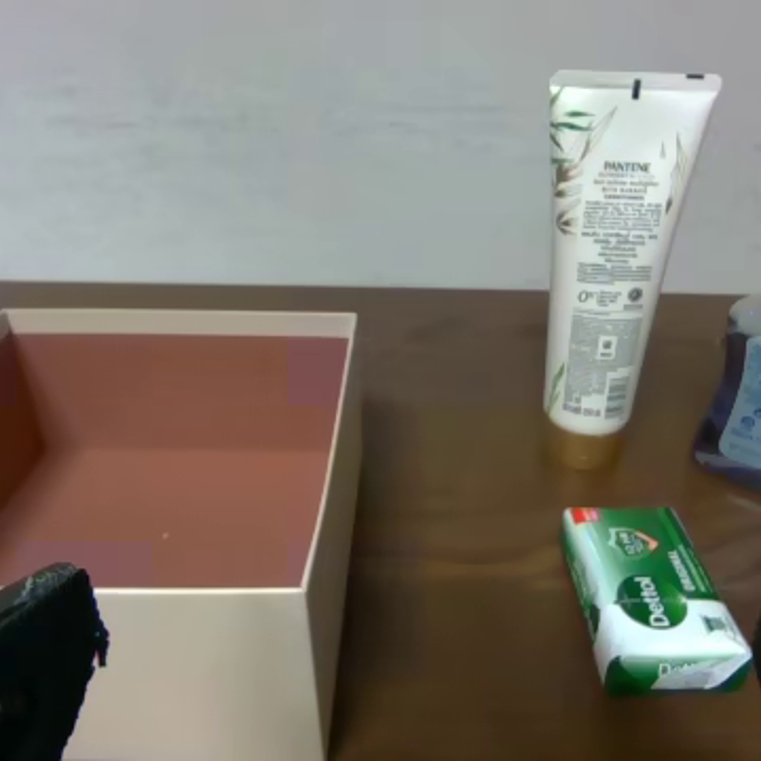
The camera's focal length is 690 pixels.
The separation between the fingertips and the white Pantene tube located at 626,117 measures 287 millimeters.
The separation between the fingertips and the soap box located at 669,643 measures 205 millimeters.
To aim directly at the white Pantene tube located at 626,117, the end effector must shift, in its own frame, up.
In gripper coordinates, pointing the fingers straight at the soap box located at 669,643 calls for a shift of 96 millimeters right and 131 millimeters down.
